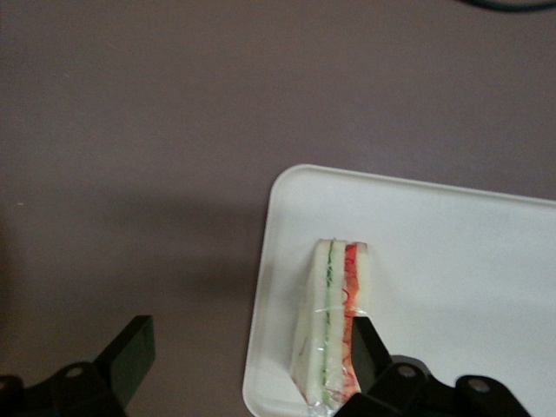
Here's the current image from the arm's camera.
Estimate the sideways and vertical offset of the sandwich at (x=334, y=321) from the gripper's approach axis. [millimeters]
Shift 59 millimeters to the right and 58 millimeters down.
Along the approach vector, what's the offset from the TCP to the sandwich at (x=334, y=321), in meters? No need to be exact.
It's 0.11 meters.
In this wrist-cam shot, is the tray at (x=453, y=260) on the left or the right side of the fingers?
Pretty sure it's right.
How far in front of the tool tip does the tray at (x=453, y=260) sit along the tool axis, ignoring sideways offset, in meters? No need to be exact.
About 0.17 meters, forward only.
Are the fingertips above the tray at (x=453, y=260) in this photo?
No.
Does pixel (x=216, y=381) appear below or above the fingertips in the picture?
In the picture, pixel (x=216, y=381) is below the fingertips.
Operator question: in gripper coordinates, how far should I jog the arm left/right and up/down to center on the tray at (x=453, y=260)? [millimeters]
To line the gripper up with the tray at (x=453, y=260) in its own frame, it should move 184 millimeters to the right and 22 millimeters down.
